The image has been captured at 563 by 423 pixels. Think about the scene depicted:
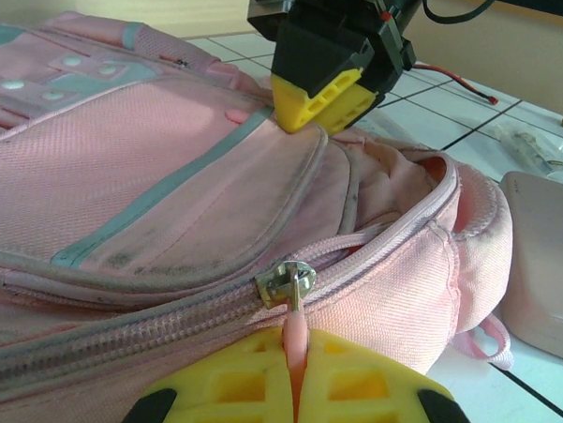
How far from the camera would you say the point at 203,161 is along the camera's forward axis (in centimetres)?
20.9

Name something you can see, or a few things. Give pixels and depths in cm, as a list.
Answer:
- metal slider (285, 279): 9.6 cm

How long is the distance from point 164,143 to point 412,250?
15.4 cm

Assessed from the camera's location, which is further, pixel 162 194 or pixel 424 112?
pixel 424 112

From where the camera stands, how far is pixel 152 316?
0.315ft

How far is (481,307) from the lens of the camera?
15.1 cm

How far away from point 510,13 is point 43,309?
0.726 metres

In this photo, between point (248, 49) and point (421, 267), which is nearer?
point (421, 267)

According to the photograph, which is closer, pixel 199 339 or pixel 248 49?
pixel 199 339

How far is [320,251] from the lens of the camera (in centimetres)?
11.9

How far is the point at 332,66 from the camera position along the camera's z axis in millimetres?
225

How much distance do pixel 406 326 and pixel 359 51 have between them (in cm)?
16.6

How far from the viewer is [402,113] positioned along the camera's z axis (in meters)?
0.448

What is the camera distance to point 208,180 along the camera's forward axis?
0.639ft

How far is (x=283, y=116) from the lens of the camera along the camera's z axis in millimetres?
248

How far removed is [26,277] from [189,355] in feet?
0.225

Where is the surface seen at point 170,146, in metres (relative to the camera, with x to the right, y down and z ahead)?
(-0.065, -0.038, 0.216)

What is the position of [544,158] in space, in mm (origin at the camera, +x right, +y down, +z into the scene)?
(261, -52, 364)
